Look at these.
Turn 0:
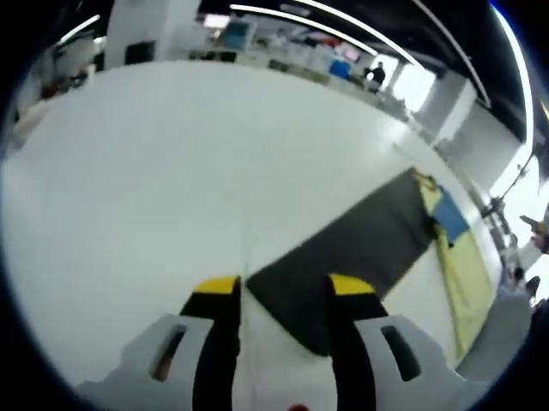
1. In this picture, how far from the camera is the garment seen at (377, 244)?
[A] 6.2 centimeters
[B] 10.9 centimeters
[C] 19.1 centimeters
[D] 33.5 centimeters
[C] 19.1 centimeters
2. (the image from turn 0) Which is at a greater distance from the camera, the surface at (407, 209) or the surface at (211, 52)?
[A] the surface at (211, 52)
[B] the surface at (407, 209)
[A] the surface at (211, 52)
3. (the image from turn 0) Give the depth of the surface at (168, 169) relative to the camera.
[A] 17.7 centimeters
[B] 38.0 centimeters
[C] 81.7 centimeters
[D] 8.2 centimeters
[A] 17.7 centimeters
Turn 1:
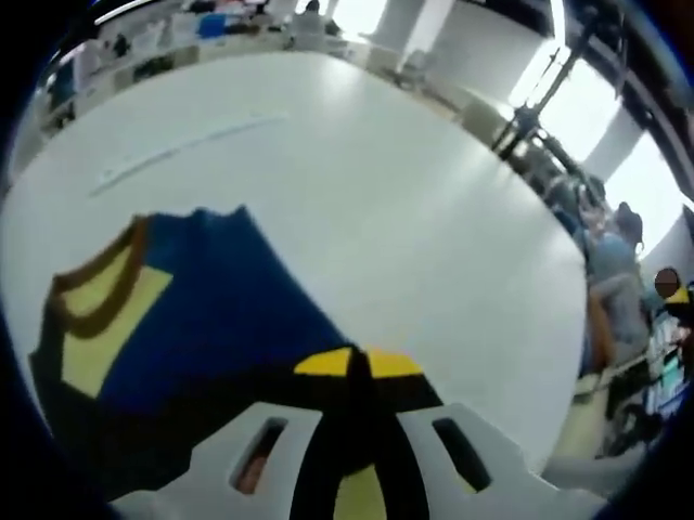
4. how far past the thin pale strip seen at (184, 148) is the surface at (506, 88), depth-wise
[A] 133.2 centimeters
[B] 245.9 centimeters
[B] 245.9 centimeters
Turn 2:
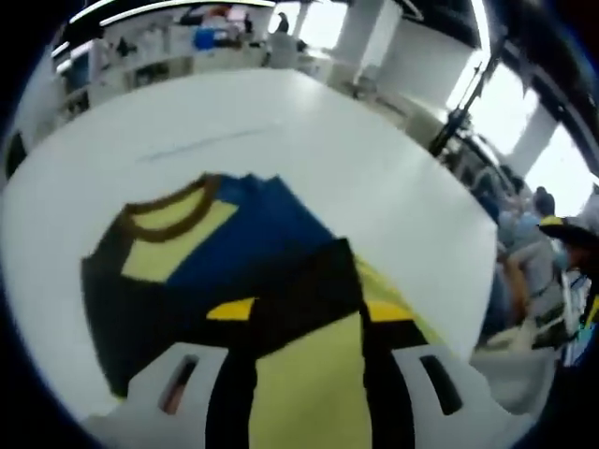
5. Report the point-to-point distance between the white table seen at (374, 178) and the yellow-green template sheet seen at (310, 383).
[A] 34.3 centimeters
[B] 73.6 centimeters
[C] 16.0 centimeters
[A] 34.3 centimeters
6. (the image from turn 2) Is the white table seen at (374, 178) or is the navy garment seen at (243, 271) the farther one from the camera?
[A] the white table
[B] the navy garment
[A] the white table
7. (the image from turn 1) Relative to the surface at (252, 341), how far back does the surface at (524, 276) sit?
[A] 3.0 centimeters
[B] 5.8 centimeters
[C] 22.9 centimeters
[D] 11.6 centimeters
[D] 11.6 centimeters
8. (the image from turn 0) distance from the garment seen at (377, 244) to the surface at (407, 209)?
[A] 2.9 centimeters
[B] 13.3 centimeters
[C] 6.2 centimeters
[B] 13.3 centimeters
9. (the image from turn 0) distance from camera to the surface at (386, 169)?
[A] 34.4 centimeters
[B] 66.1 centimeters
[A] 34.4 centimeters
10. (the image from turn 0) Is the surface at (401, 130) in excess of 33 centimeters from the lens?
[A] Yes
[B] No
[A] Yes
